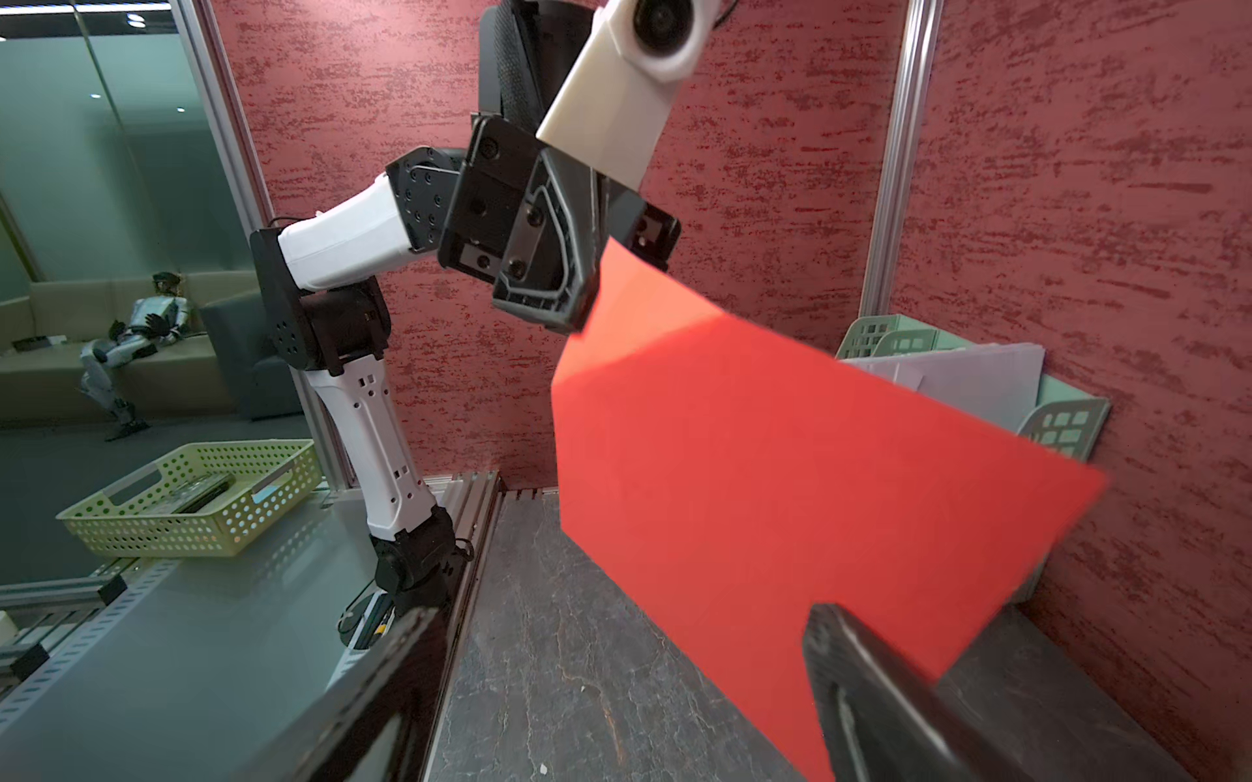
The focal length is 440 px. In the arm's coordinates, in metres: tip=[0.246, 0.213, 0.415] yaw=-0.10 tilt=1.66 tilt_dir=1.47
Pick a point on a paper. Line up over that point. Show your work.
Paper: pixel (680, 525)
Spot straight below the gripper: below the picture
Offset right in the picture ~ 0.016 m
Offset up in the picture ~ 0.030 m
Picture right, in the arm's axes = (cos(yaw), sin(yaw)) = (cos(-0.10), sin(-0.10)) = (0.995, -0.100)
Picture up, in the arm's axes = (-sin(yaw), cos(yaw)) = (0.100, 0.995)
Move = offset right * picture right + offset up * picture up = 0.016 * (0.995, -0.100) + 0.030 * (0.100, 0.995) = (0.019, 0.028) m
Target = tip + move = (0.246, 0.213) + (0.019, 0.028) = (0.265, 0.241) m
Length of the move = sqrt(0.019**2 + 0.028**2) = 0.034 m
Lined up already (within 0.02 m)? 0.034 >= 0.02, so no
